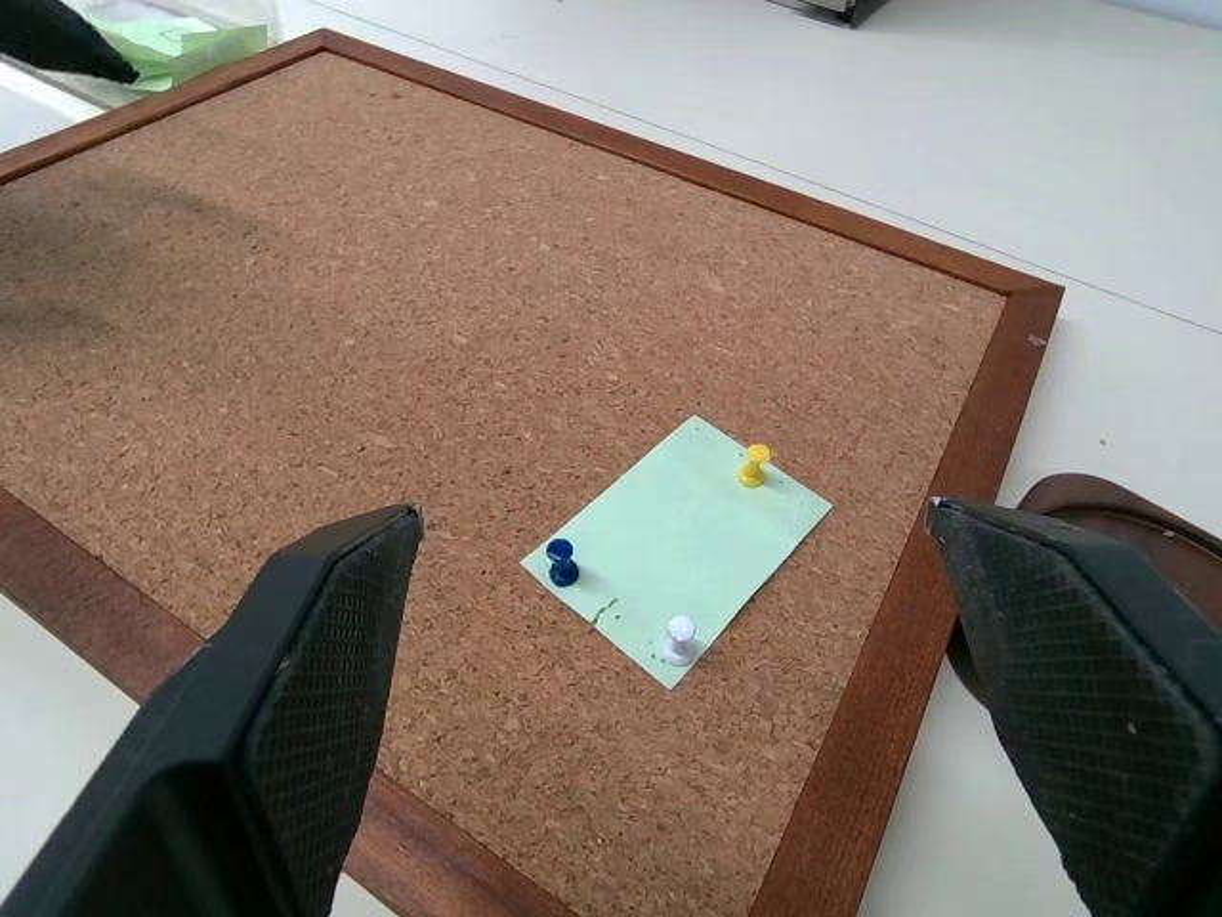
(1) Width of the green note please. (Unit: centimetres)
Solution: 4.9 centimeters.
(2) I'd like the distance from the camera to the green note. (Unit: centimetres)
Solution: 20.2 centimeters.
